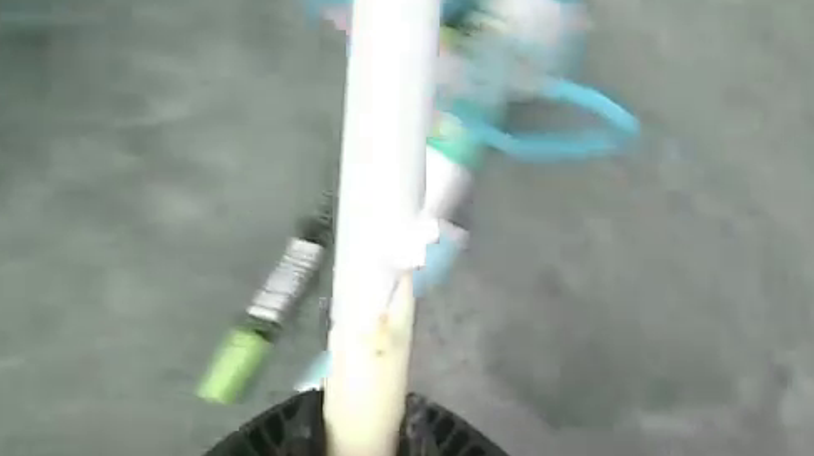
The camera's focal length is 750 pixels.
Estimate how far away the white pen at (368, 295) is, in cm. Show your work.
Actual size ≈ 1.3 cm
Edge pixels: (333, 292), (413, 300)
Size in pixels = √((413 - 333)² + (300 - 292)²) = 80 px
Distance = focal length × actual size / size in pixels = 750 × 1.3 / 80 = 12.2 cm
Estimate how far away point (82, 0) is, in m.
0.23
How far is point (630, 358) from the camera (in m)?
0.27
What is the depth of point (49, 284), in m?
0.24
